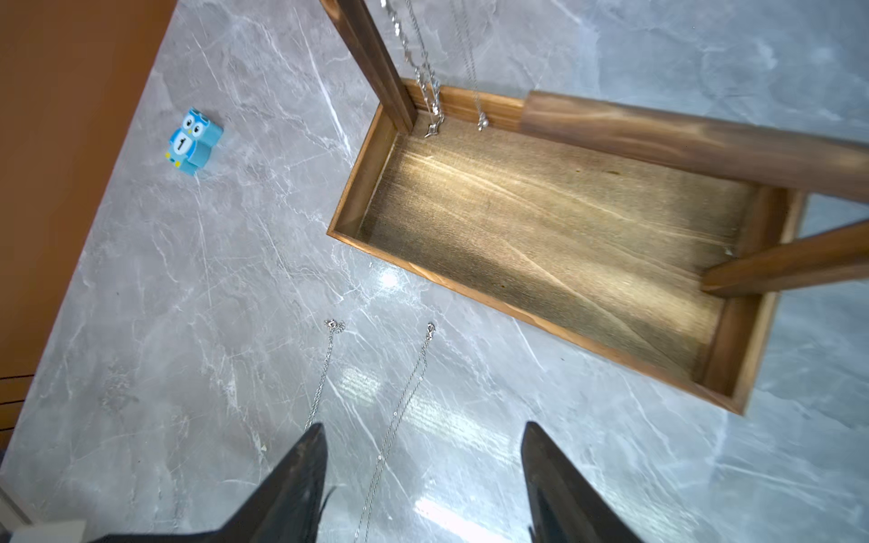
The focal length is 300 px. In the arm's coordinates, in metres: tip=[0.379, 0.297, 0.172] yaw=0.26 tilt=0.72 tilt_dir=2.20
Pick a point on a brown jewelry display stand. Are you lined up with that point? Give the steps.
Brown jewelry display stand: pixel (608, 219)
Spot straight below the gripper: (487, 374)
Gap right in the picture ≈ 0.098 m
Gap up in the picture ≈ 0.112 m
Picture right, in the arm's axes = (cos(yaw), sin(yaw)) = (cos(0.26), sin(0.26)) = (0.966, 0.257)
Picture up, in the arm's axes = (-sin(yaw), cos(yaw)) = (-0.257, 0.966)
Move = gap right · picture right + gap up · picture up = 0.098 · (0.966, 0.257) + 0.112 · (-0.257, 0.966) = (0.066, 0.133) m
Target = tip + move = (0.379, 0.297) + (0.066, 0.133) = (0.445, 0.430) m
Length of the move = √(0.066² + 0.133²) = 0.148 m
Lined up (within 0.02 m)? 0.148 ≥ 0.02, so no
